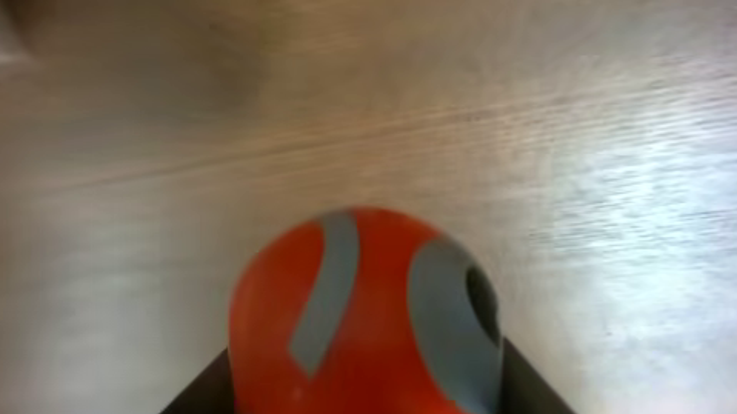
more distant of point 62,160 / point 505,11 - Point 62,160
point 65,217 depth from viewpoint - 7.5 inches
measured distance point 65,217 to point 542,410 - 7.4 inches
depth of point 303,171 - 7.1 inches
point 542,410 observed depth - 2.6 inches
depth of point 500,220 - 7.5 inches
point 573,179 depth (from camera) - 7.1 inches
